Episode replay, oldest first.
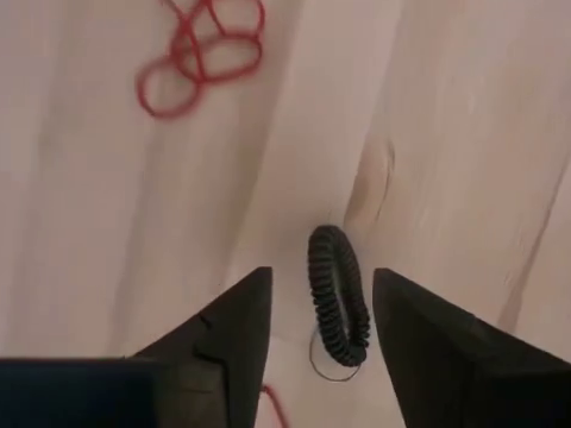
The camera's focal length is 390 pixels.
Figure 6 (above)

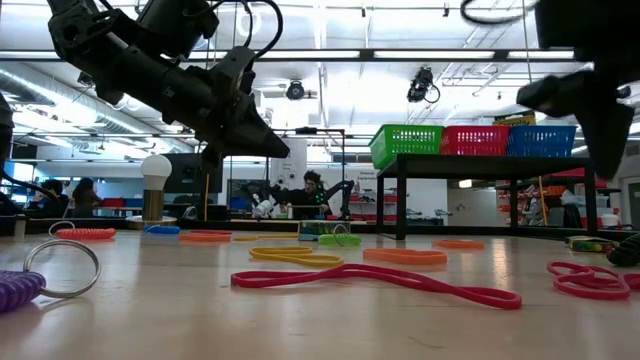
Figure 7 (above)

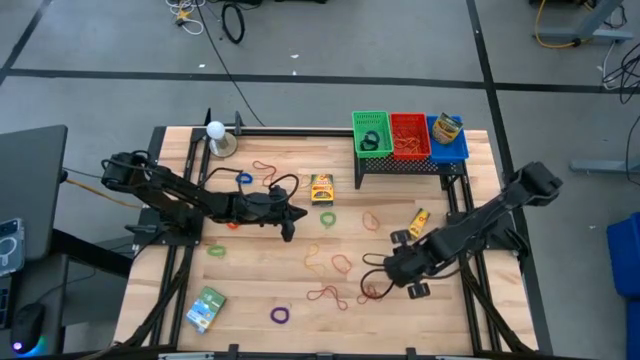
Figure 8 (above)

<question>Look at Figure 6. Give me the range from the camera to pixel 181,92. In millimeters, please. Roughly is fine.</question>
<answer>164 mm</answer>
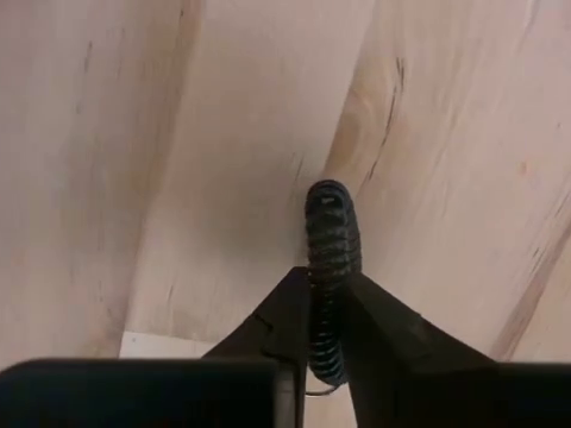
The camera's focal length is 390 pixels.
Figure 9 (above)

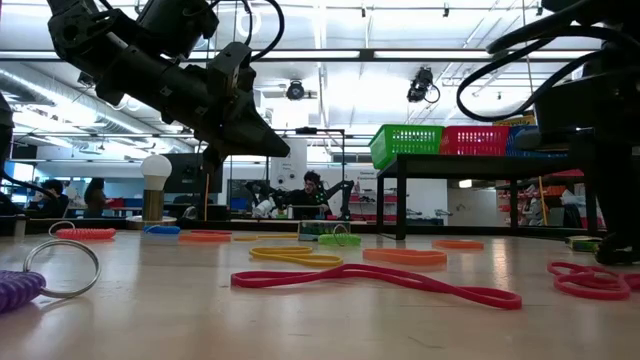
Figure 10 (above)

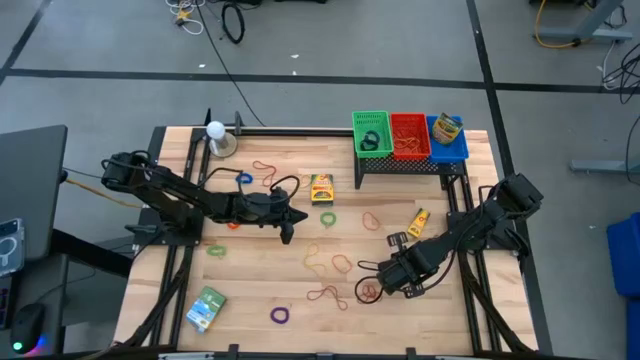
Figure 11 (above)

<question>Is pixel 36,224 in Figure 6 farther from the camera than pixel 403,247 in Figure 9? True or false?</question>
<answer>true</answer>
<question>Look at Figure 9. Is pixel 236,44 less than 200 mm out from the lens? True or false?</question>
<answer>true</answer>
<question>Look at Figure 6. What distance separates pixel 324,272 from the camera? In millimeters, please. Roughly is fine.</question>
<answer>156 mm</answer>
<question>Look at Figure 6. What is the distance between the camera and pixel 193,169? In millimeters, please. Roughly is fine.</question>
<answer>169 mm</answer>
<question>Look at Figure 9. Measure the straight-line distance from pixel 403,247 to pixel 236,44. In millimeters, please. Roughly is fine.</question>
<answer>78 mm</answer>
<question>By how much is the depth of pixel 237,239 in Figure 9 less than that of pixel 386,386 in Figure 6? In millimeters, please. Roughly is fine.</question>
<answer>69 mm</answer>
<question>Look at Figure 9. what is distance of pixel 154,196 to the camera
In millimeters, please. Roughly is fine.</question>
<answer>107 mm</answer>
